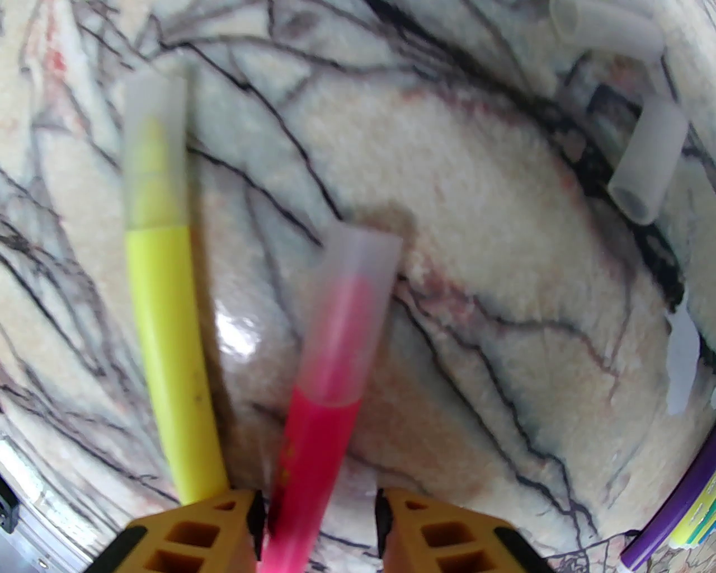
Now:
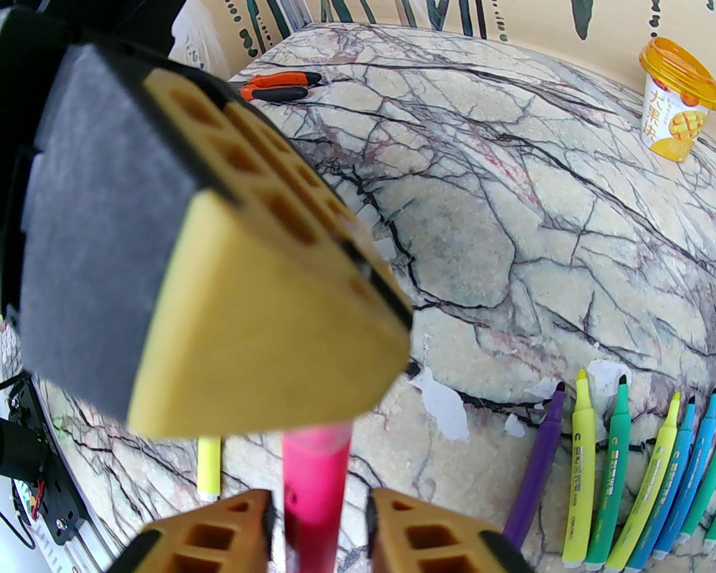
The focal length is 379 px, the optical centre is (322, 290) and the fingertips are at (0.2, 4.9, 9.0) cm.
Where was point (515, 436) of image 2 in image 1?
[712, 408]
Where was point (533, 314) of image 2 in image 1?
out of view
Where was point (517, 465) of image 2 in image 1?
[697, 445]
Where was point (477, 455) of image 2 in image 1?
[679, 436]
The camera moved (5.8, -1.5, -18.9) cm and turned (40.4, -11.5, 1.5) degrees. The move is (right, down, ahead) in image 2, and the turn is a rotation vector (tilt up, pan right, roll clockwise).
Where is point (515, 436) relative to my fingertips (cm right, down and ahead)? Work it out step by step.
In image 1: (712, 408)
Lens distortion: too large to triangulate
Depth by eye ≈ 18.5 cm
Right of the camera ≈ 11.3 cm
Down from the camera ≈ 8.5 cm
Offset = (right, down, depth) - fingertips = (11.3, 8.5, 18.5) - (0.2, 4.9, 9.0) = (11.1, 3.6, 9.5) cm
Between the fingers? no
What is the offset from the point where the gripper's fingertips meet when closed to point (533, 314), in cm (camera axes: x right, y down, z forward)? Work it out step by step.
In image 1: out of view, so can't triangulate
Depth by eye ≈ 21.5 cm
Right of the camera ≈ 13.7 cm
Down from the camera ≈ 1.6 cm
Offset = (right, down, depth) - fingertips = (13.7, 1.6, 21.5) - (0.2, 4.9, 9.0) = (13.5, -3.3, 12.5) cm
Between the fingers? no
